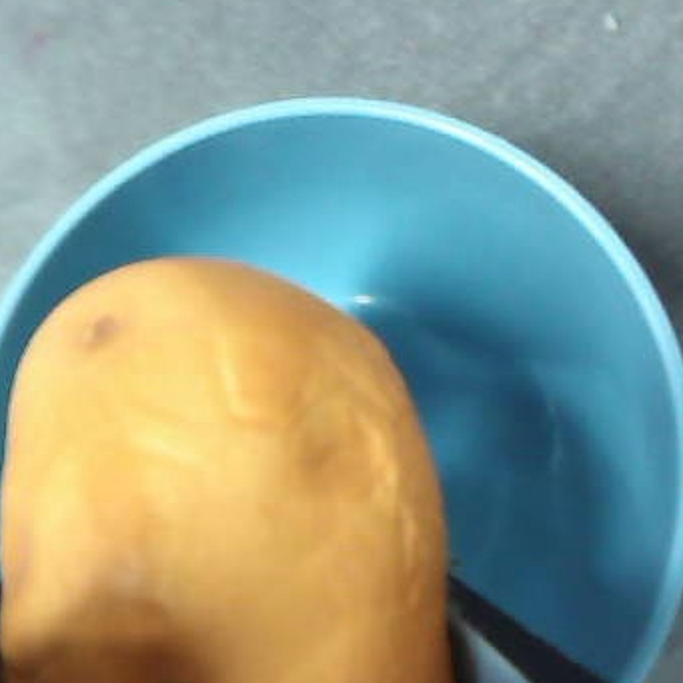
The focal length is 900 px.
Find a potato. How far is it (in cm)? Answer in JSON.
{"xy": [223, 547], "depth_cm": 8.8}
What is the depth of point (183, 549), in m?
0.088
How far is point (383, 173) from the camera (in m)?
0.157
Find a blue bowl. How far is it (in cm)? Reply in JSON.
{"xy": [521, 323], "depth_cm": 16.6}
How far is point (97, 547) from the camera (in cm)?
9.0
